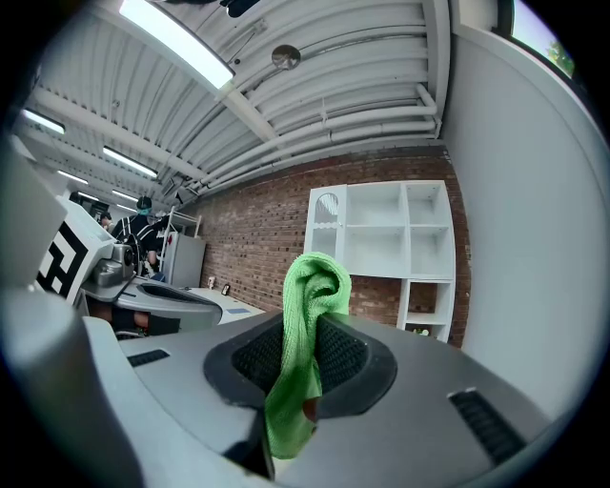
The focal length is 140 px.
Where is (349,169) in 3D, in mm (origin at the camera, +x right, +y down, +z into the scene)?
(460, -741, 1409)

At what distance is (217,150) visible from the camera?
189.8cm

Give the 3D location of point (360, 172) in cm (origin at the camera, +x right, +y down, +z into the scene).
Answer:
(55.9, -68.4, 134.5)

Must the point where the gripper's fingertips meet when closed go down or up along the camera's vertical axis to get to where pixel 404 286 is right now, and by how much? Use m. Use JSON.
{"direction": "down", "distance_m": 0.253}

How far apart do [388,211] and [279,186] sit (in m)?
1.32

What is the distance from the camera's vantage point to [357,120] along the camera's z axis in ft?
3.26

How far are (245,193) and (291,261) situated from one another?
4.533 ft

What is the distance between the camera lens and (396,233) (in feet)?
3.20

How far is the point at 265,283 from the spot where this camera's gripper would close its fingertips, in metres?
1.58

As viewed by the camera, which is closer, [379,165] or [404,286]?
[404,286]

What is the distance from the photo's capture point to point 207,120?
133.6 cm

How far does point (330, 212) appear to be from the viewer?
3.450 ft

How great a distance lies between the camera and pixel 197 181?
2383 millimetres

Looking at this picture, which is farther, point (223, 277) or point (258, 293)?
point (223, 277)

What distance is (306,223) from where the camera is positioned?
1.49 metres

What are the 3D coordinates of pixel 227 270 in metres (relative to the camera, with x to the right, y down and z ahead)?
(-1.122, 0.446, 1.892)

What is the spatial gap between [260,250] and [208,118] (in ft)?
6.09

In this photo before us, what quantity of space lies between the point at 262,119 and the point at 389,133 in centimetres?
140.4

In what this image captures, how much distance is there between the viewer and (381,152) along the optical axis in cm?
128.6

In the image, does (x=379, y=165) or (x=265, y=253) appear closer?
(x=379, y=165)

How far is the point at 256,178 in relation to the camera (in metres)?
2.05

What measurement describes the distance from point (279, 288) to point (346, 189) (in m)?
1.15

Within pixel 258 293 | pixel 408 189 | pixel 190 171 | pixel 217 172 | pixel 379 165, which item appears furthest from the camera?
pixel 190 171

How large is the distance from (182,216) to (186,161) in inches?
41.66

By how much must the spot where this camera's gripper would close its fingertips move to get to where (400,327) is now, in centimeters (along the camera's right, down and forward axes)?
(60.6, 50.6, 62.6)

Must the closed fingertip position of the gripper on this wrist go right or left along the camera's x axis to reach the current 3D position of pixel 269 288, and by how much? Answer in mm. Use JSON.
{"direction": "left", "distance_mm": 397}

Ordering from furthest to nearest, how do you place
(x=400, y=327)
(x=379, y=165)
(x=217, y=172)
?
(x=217, y=172)
(x=379, y=165)
(x=400, y=327)
